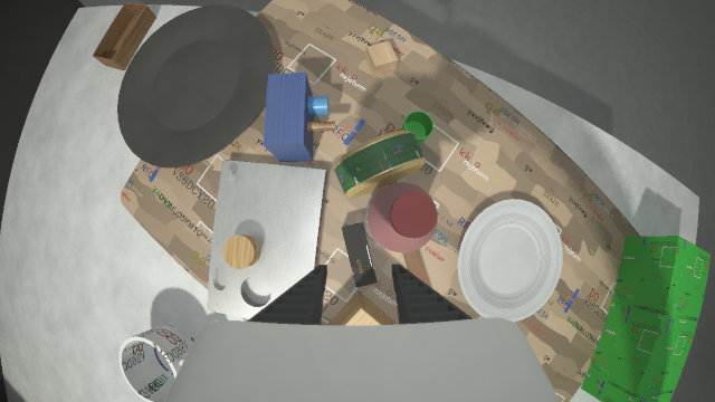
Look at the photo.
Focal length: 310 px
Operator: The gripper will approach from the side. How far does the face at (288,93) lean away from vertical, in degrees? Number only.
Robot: 90
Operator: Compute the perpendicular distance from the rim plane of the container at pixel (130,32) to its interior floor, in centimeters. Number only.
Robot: 3
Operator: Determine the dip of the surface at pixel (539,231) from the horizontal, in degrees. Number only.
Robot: 24
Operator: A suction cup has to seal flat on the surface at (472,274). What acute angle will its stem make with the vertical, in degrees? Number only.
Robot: 23
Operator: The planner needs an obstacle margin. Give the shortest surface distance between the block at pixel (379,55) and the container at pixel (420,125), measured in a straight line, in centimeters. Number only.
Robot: 7
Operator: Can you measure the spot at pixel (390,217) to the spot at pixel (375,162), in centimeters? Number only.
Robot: 7
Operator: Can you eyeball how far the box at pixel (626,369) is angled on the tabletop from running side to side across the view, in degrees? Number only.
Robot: 73
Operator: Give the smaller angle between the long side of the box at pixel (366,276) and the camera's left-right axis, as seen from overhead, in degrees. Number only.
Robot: 76
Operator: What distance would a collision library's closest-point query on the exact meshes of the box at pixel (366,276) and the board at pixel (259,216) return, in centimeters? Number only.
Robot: 2
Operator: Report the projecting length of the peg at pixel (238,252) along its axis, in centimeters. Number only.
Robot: 2
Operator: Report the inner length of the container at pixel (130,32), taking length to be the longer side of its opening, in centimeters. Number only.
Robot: 10
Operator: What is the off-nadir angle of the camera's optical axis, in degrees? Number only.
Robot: 5
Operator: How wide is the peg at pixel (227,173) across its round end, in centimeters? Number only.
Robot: 1
